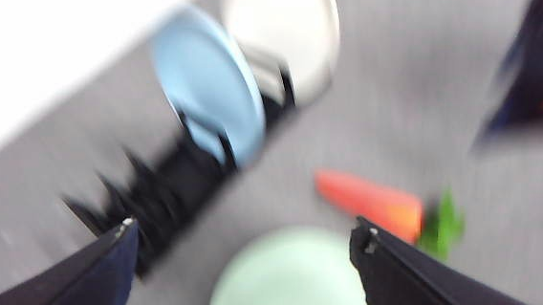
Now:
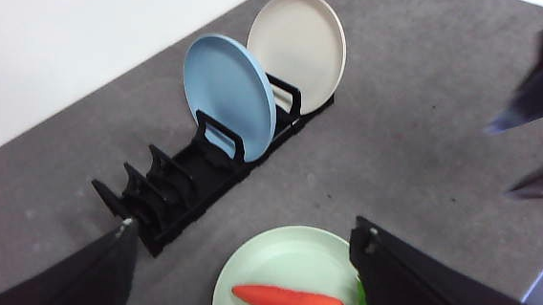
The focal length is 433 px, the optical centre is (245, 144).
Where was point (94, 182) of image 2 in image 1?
[65, 198]
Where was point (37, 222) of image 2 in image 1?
[15, 243]
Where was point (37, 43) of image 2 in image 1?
out of view
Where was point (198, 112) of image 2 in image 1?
[176, 103]
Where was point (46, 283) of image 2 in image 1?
on the gripper
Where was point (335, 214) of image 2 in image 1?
[339, 210]
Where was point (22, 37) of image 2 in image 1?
out of view
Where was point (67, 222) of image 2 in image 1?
[46, 241]
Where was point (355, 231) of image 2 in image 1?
on the gripper
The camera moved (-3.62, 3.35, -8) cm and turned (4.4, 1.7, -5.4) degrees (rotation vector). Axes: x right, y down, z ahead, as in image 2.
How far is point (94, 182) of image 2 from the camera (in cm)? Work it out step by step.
Same point in image 1: (65, 198)
Lens distortion: small
Without the rotation = (65, 198) rotated by (-4.4, -1.7, 5.4) degrees = (42, 215)
Parallax in x = 42 - 94 = -52 px
Pixels from centre = 42 - 245 = -203 px
Depth = (focal length * move right - pixels from centre * move ahead) / parallax = (433 * (-3.62) - (-203) * (-8)) / (-52) = (-1567.46 - 1624) / (-52) = -3191.46 / (-52) = 61.4 cm
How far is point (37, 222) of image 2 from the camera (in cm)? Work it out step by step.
Same point in image 1: (15, 243)
Lens distortion: small
Without the rotation = (15, 243) rotated by (-4.4, -1.7, 5.4) degrees = (-17, 257)
Parallax in x = -17 - 37 = -54 px
Pixels from centre = -17 - 245 = -262 px
Depth = (focal length * move right - pixels from centre * move ahead) / parallax = (433 * (-3.62) - (-262) * (-8)) / (-54) = (-1567.46 - 2096) / (-54) = -3663.46 / (-54) = 67.8 cm
